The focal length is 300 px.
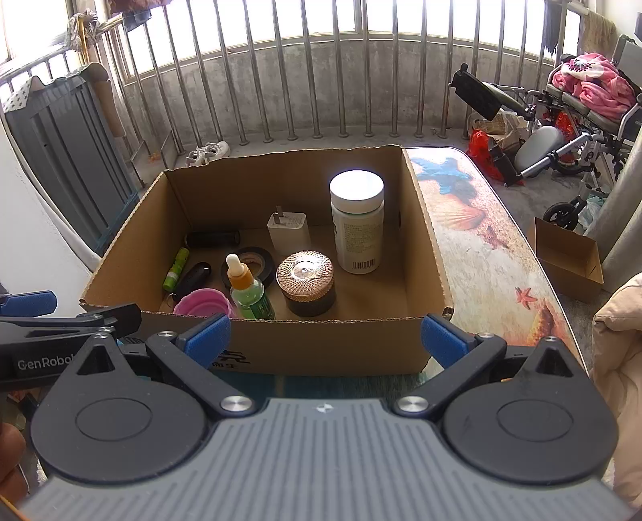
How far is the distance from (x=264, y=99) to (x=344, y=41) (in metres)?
0.548

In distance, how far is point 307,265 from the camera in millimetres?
308

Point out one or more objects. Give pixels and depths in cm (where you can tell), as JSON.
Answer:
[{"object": "green dropper bottle", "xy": [249, 291], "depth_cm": 27.2}, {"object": "copper-lidded jar", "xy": [307, 283], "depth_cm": 29.6}, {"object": "wheelchair", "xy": [605, 123]}, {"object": "black tape roll", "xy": [257, 261], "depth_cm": 36.6}, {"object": "white bottle", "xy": [357, 225], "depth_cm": 30.0}, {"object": "white charger", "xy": [288, 231], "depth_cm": 34.5}]

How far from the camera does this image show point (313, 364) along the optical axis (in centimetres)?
24.5

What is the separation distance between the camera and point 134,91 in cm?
146.9

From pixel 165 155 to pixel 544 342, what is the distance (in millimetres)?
1872

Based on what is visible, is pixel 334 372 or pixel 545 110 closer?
pixel 334 372

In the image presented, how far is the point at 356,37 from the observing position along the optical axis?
3.871 ft

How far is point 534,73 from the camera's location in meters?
1.130

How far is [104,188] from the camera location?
104.2 centimetres

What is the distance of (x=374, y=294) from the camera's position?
33.3cm

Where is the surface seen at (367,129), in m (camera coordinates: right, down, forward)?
(0.225, -0.653, 1.513)

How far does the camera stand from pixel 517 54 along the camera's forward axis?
1080mm

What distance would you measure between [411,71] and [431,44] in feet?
0.614

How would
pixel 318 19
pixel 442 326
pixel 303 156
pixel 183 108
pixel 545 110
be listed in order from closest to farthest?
pixel 442 326, pixel 303 156, pixel 545 110, pixel 318 19, pixel 183 108

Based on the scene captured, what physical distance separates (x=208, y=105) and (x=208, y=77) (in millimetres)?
184

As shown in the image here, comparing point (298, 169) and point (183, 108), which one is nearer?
point (298, 169)

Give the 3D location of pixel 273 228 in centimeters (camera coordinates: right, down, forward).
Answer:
(-6.0, -2.7, 34.6)
